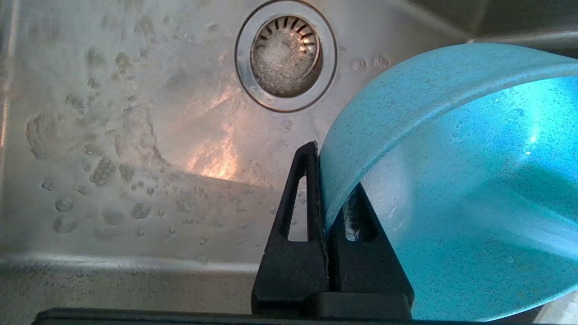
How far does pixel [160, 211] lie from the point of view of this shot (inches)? Approximately 13 in.
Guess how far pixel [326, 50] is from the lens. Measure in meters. Close to 0.33 m.
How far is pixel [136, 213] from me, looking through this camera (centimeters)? Maybe 31 cm.
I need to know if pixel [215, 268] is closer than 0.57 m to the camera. yes
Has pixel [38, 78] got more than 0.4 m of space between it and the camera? no
